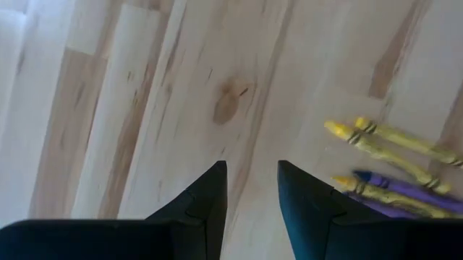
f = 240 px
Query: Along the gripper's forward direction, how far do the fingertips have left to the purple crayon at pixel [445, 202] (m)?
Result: around 0.043 m
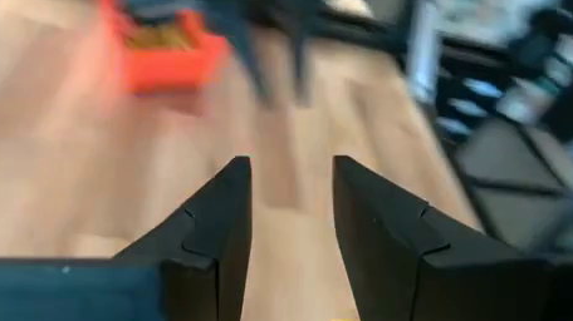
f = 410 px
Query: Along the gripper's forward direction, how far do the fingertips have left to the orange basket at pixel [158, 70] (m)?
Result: around 0.302 m
